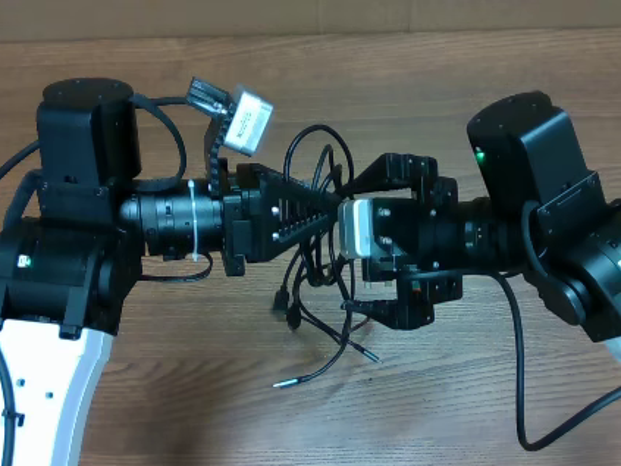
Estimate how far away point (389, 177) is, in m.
0.528
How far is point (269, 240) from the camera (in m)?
0.518
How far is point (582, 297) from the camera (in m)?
0.409
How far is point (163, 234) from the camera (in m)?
0.485
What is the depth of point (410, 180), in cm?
51.8
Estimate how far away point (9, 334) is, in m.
0.400
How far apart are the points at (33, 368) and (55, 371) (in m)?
0.013
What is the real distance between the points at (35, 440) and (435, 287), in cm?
29.5
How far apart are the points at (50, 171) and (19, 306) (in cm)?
9.1
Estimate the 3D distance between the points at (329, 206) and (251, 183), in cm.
7.7
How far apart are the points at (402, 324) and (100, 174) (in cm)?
24.7
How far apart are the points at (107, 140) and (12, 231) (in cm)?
8.3
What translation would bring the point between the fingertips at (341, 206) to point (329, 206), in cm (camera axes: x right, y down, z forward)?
-0.9, 0.1, -0.9
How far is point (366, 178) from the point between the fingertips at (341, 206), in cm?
3.1
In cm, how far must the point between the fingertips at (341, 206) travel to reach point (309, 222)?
3.1
